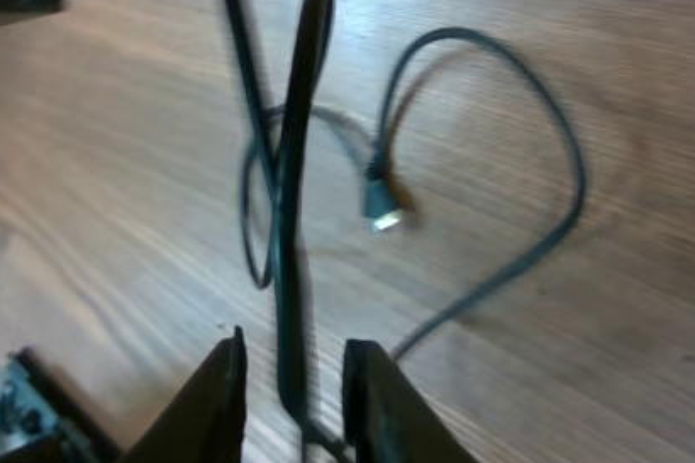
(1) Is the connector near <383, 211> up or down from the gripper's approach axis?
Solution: down
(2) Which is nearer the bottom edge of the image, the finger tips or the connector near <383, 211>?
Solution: the finger tips
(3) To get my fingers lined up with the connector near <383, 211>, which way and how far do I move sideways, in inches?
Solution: 1.9 inches right
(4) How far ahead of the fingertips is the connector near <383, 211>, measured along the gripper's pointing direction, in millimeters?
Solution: 214 millimeters
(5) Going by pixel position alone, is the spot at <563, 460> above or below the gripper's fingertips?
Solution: below
